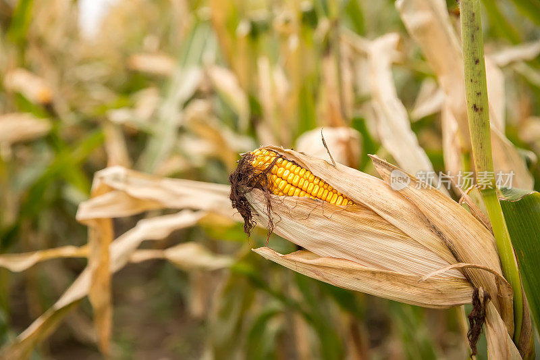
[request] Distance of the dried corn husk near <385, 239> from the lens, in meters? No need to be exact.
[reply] 0.41
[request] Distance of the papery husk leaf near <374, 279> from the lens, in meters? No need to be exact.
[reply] 0.41
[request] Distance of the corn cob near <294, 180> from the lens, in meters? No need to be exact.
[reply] 0.40
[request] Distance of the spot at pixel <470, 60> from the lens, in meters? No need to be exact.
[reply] 0.38
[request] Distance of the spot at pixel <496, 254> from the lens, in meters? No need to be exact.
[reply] 0.41
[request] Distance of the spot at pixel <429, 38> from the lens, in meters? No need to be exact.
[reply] 0.53
